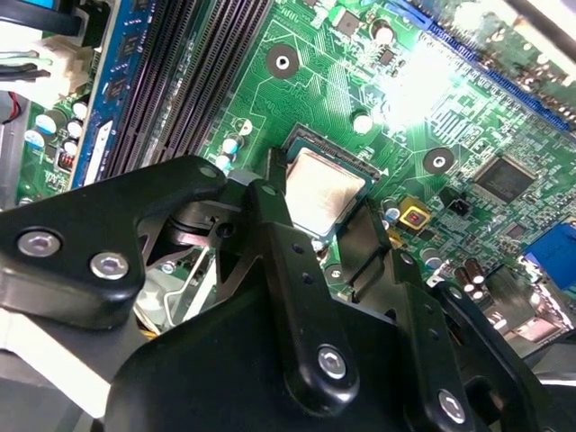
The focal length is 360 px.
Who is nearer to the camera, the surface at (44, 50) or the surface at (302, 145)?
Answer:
The surface at (44, 50)
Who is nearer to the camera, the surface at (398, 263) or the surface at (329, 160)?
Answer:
The surface at (398, 263)
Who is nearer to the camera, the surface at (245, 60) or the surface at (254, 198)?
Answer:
The surface at (254, 198)
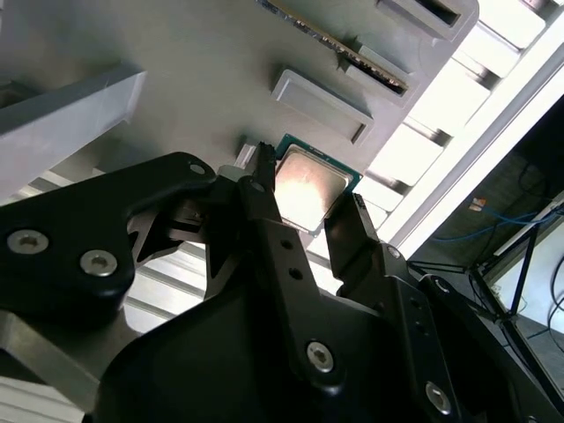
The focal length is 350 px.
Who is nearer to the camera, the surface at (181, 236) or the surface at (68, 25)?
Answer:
The surface at (181, 236)
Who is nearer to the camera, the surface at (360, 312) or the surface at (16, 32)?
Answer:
The surface at (360, 312)
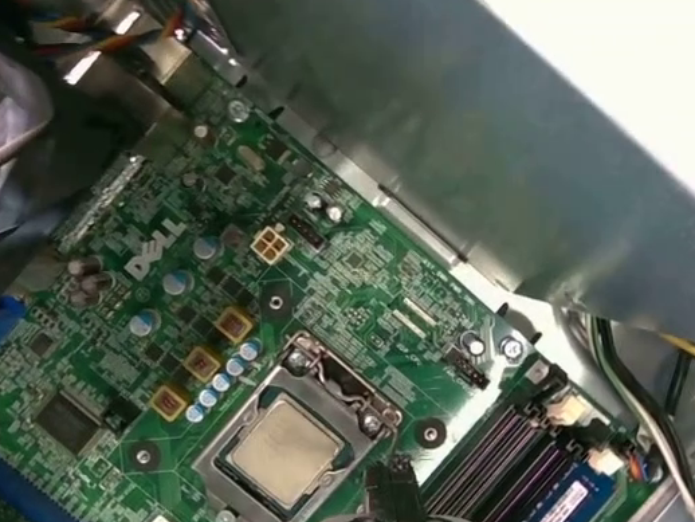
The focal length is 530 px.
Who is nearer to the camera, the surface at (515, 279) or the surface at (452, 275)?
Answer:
The surface at (515, 279)
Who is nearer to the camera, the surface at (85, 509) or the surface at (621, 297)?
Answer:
The surface at (621, 297)
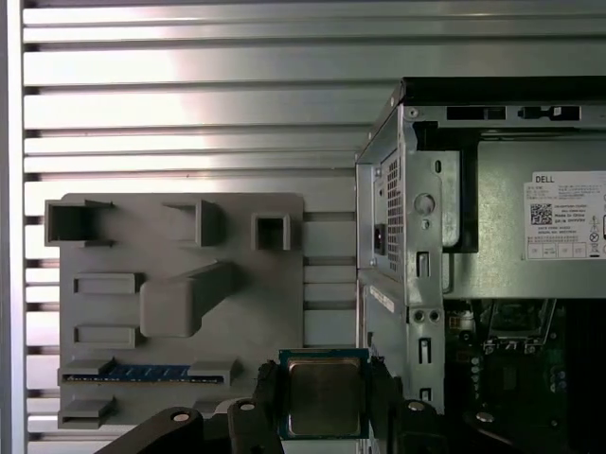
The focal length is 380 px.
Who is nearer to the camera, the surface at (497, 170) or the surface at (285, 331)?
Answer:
The surface at (497, 170)
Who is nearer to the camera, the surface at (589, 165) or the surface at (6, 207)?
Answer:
The surface at (589, 165)
